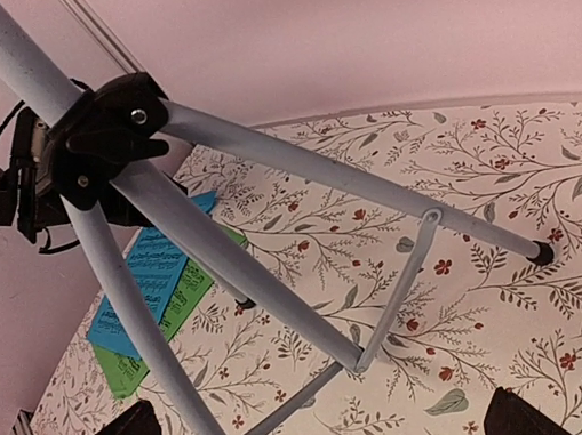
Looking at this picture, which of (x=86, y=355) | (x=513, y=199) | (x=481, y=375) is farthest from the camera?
(x=86, y=355)

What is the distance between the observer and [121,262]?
140mm

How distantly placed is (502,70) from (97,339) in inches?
28.60

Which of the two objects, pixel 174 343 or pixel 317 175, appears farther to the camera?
pixel 174 343

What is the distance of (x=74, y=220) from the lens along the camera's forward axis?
131 mm

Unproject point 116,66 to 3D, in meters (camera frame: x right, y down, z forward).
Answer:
(-0.390, -0.331, 0.762)

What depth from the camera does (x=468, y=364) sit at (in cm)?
26.6

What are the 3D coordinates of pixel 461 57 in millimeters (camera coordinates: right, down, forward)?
(212, -204, 431)

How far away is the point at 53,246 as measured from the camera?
27.03 inches

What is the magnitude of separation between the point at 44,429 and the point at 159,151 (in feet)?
2.254

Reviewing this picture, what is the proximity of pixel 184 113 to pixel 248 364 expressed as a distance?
1.018 ft

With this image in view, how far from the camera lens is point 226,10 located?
0.547 metres

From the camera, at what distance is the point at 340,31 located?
0.490 m

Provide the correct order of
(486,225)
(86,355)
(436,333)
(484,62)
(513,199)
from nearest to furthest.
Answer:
(486,225)
(436,333)
(513,199)
(484,62)
(86,355)

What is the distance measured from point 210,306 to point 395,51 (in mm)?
409

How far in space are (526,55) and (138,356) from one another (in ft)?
2.079

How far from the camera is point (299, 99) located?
64.6cm

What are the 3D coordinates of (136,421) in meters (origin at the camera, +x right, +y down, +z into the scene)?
(-0.040, 0.052, 0.085)

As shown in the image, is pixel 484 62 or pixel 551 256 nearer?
pixel 551 256

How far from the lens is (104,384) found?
0.505m

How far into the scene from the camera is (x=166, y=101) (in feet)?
0.460

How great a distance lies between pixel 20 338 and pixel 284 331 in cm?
60.5

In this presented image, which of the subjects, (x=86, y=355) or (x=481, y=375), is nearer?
(x=481, y=375)
